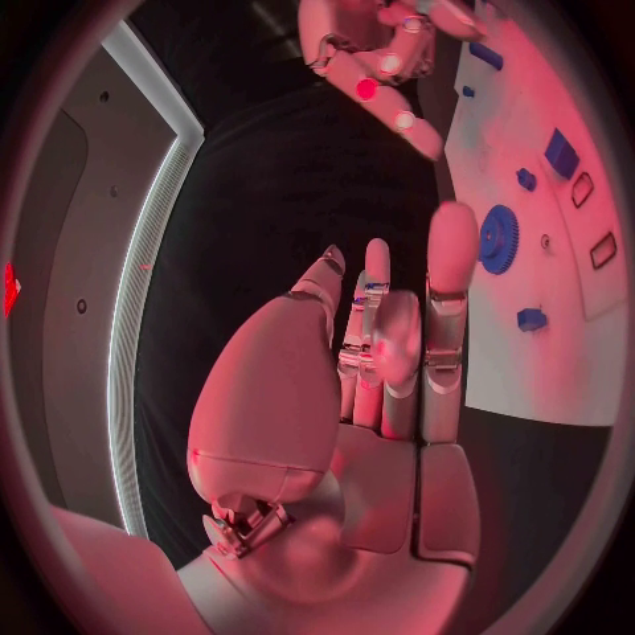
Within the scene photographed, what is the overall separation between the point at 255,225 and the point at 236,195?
0.238m

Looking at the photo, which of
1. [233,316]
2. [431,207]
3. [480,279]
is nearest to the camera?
[480,279]

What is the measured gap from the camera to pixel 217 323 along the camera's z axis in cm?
66.7

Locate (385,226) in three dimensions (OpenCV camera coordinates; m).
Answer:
(0.204, -0.228, 0.521)

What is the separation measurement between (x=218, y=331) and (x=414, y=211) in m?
0.795

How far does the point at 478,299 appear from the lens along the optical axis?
0.171 meters

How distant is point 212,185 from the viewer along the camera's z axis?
0.833m

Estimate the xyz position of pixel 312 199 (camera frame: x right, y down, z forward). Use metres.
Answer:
(-0.027, -0.347, 0.610)

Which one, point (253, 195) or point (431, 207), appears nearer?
point (431, 207)

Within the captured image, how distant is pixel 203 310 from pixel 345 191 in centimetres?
70.4

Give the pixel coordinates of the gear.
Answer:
(498,238)

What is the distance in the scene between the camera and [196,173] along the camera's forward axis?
3.082 feet

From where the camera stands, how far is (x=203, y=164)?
3.056 feet

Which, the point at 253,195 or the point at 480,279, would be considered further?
the point at 253,195

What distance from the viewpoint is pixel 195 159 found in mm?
1004

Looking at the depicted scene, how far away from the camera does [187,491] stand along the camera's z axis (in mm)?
597

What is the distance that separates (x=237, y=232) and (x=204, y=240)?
0.781ft

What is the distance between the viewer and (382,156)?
1.826 ft
